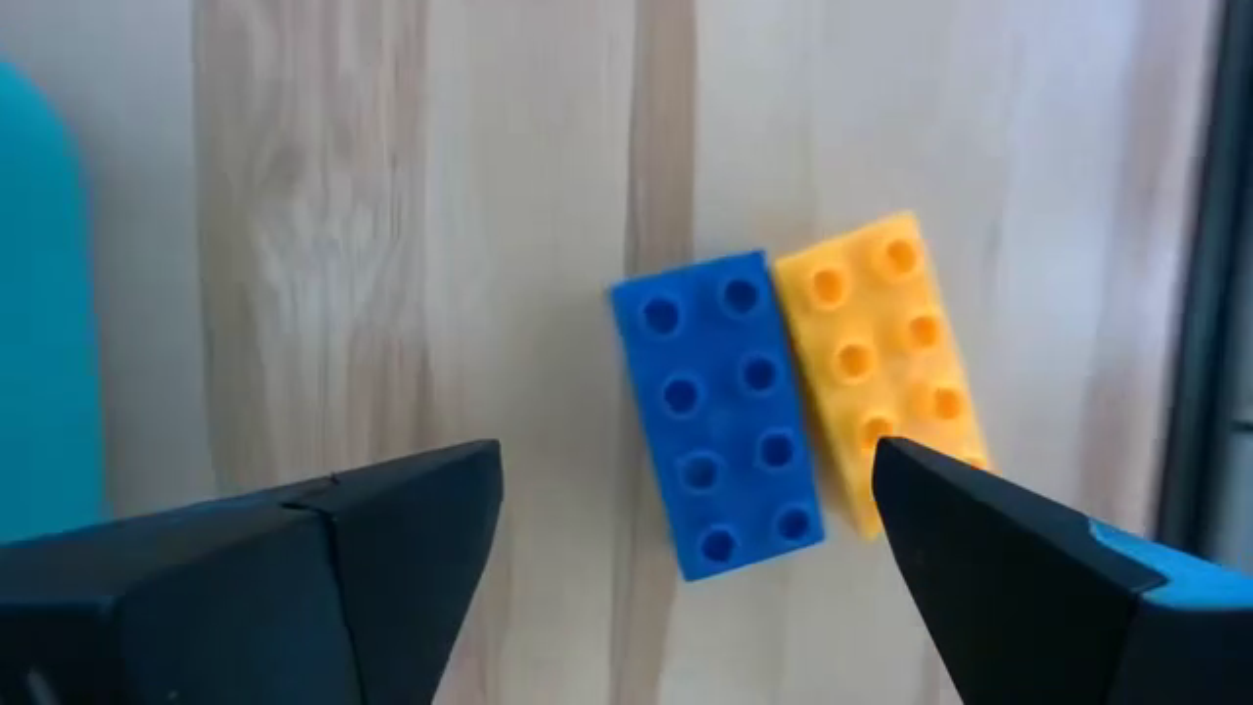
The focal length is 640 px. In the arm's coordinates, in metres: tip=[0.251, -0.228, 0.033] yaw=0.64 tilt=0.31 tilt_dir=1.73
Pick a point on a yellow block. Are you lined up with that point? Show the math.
Yellow block: at (885, 363)
Spot straight below the gripper: (675, 451)
Gap right in the picture ≈ 0.043 m
Gap up in the picture ≈ 0.016 m
Picture right, in the arm's axes = (cos(yaw), sin(yaw)) = (cos(0.64), sin(0.64)) = (0.802, 0.597)
Picture up, in the arm's axes = (-sin(yaw), cos(yaw)) = (-0.597, 0.802)
Move = gap right × picture right + gap up × picture up = 0.043 × (0.802, 0.597) + 0.016 × (-0.597, 0.802) = (0.025, 0.039) m
New position = tip + move = (0.251, -0.228) + (0.025, 0.039) = (0.276, -0.189) m
Distance to move = √(0.025² + 0.039²) = 0.046 m
Lined up (within 0.02 m)? 0.046 ≥ 0.02, so no
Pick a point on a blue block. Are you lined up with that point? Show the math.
Blue block: at (715, 410)
Spot straight below the gripper: (675, 451)
Gap right in the picture ≈ 0.008 m
Gap up in the picture ≈ 0.008 m
Picture right, in the arm's axes = (cos(yaw), sin(yaw)) = (cos(0.64), sin(0.64)) = (0.802, 0.597)
Picture up, in the arm's axes = (-sin(yaw), cos(yaw)) = (-0.597, 0.802)
Move = gap right × picture right + gap up × picture up = 0.008 × (0.802, 0.597) + 0.008 × (-0.597, 0.802) = (0.002, 0.011) m
New position = tip + move = (0.251, -0.228) + (0.002, 0.011) = (0.253, -0.217) m
Distance to move = √(0.002² + 0.011²) = 0.011 m
Lined up (within 0.02 m)? 0.011 < 0.02, so yes
